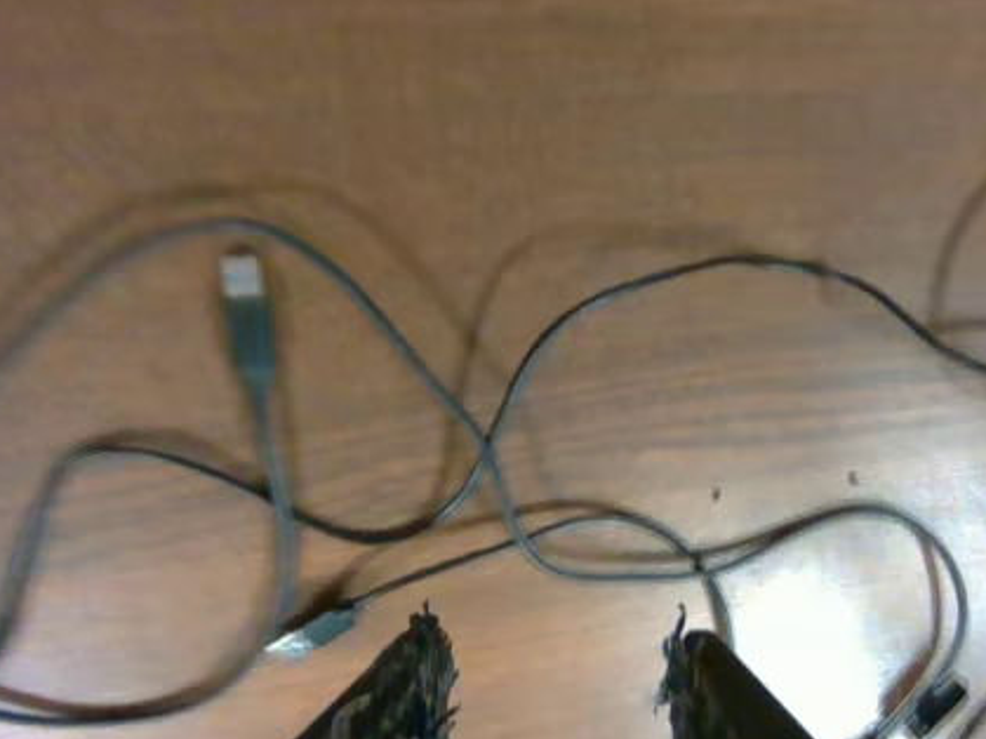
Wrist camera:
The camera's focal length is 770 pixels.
<question>From the jaws, how far left or right is the silvery plug at (243, 290)? Reply in plain English.</question>
<answer>Estimate: 11.2 cm to the left.</answer>
<question>Project the fingertip-to-silvery plug at (243, 290) vector onto the approach axis: how long is it? Reply in plain English.</question>
<answer>Roughly 17.4 cm ahead of the tips.</answer>
